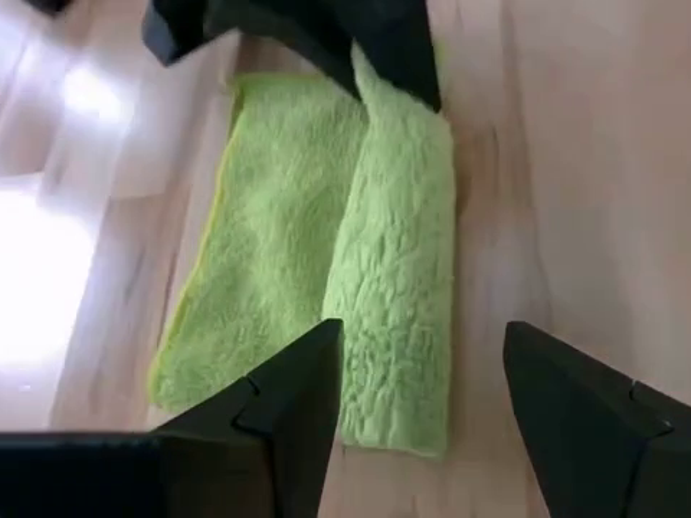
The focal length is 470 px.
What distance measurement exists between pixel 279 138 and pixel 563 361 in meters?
0.142

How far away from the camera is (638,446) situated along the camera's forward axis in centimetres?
5.7

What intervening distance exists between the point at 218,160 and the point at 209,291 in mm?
59

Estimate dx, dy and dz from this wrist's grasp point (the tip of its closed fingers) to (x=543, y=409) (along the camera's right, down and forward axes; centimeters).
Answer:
(1.6, 0.8, -2.5)

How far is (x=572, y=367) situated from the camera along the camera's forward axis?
0.077 meters

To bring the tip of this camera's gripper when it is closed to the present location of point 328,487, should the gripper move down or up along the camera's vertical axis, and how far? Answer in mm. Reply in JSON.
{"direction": "down", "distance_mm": 51}

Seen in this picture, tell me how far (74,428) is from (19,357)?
4.2cm

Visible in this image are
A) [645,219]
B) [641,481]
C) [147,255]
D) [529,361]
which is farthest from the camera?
[147,255]

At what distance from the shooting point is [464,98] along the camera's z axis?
17.4 cm

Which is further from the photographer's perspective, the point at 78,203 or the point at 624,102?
the point at 78,203

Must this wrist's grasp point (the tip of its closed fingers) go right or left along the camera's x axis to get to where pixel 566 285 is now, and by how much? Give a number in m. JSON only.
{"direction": "right", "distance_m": 0.049}

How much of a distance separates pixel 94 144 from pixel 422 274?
0.176 meters

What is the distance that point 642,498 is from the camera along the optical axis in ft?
0.185

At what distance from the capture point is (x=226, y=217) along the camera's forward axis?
7.22 inches

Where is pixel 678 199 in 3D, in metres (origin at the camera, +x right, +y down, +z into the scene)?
(0.106, -0.019, 0.138)

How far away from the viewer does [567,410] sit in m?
0.074

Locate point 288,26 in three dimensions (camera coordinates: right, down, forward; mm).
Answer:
(-19, -79, 162)

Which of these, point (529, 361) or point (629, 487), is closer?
point (629, 487)

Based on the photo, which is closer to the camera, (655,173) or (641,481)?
(641,481)

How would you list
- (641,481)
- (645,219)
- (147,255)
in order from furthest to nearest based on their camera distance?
(147,255) > (645,219) > (641,481)

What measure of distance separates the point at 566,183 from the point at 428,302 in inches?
2.66

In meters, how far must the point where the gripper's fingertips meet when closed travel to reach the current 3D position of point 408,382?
0.020

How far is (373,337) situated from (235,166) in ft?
0.332

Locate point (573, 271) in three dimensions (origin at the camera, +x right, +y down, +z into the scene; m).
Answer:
(0.073, 0.004, 0.142)

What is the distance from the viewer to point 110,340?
188 millimetres

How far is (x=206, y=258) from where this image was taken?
0.179 metres

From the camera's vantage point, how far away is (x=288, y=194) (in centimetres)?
17.5
